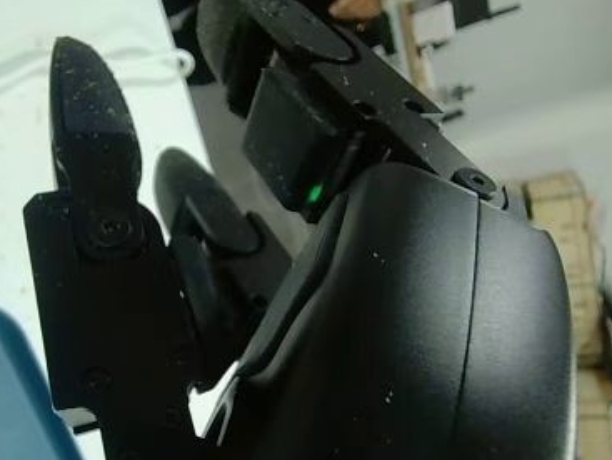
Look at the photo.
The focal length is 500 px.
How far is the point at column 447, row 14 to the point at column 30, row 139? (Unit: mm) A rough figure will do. 2293 mm
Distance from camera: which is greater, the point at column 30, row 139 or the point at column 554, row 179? the point at column 554, row 179
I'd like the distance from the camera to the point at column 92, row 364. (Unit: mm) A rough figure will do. 69 mm
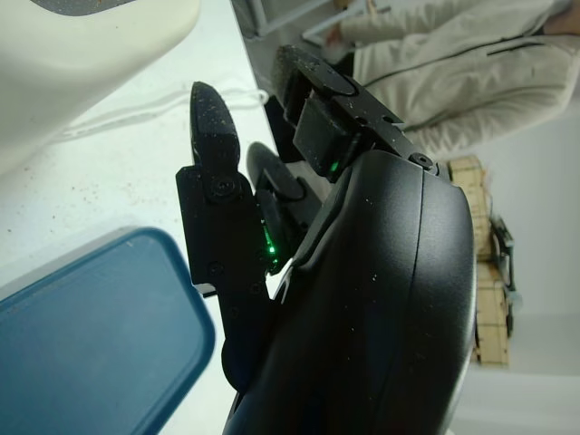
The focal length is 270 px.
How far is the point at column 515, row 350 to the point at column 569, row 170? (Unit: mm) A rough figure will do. 1490 mm
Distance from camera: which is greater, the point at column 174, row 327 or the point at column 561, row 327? the point at column 561, row 327
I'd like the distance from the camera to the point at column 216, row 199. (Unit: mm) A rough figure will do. 80 mm
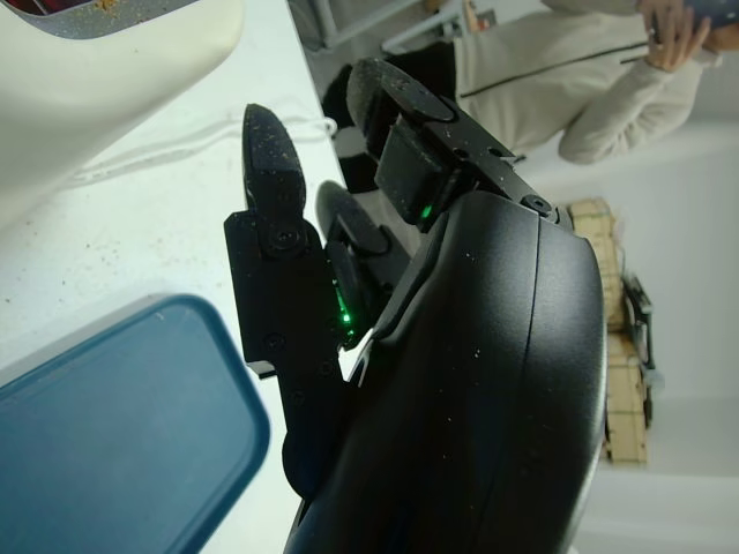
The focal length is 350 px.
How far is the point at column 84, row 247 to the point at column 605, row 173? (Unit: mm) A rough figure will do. 2728 mm
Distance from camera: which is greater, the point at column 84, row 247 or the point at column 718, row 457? the point at column 718, row 457
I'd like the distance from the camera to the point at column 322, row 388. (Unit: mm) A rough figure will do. 72 mm
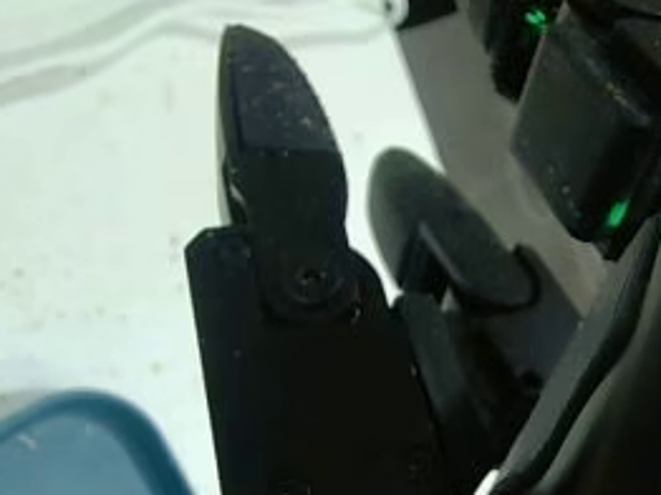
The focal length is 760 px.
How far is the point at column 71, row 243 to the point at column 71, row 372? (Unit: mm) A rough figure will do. 47 mm
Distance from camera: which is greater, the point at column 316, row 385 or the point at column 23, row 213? the point at column 23, row 213
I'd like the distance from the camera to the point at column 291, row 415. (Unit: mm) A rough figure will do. 76 mm
